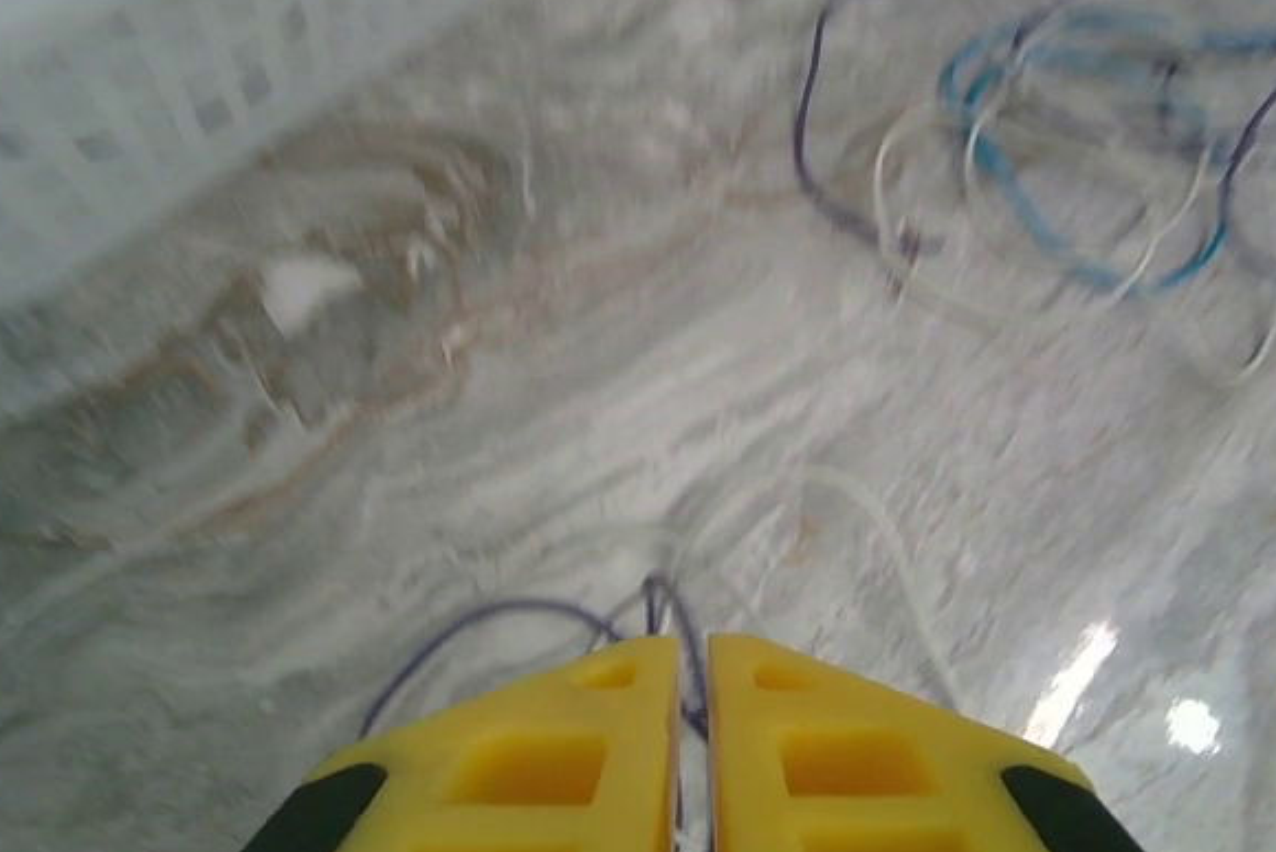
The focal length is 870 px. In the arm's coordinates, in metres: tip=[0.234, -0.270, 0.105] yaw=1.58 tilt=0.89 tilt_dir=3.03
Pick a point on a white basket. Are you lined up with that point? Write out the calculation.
White basket: at (166, 14)
Going straight down, the gripper lands at: (627, 715)
Error right in the picture ≈ -0.082 m
Error up in the picture ≈ 0.098 m
Picture right, in the arm's axes = (cos(yaw), sin(yaw)) = (cos(1.58), sin(1.58)) = (-0.009, 1.000)
Picture up, in the arm's axes = (-sin(yaw), cos(yaw)) = (-1.000, -0.009)
Move = error right × picture right + error up × picture up = -0.082 × (-0.009, 1.000) + 0.098 × (-1.000, -0.009) = (-0.097, -0.083) m
New position = tip + move = (0.234, -0.270) + (-0.097, -0.083) = (0.137, -0.353) m
Distance to move = √((-0.097)² + (-0.083)²) = 0.128 m
Lined up (within 0.02 m)? 0.128 ≥ 0.02, so no
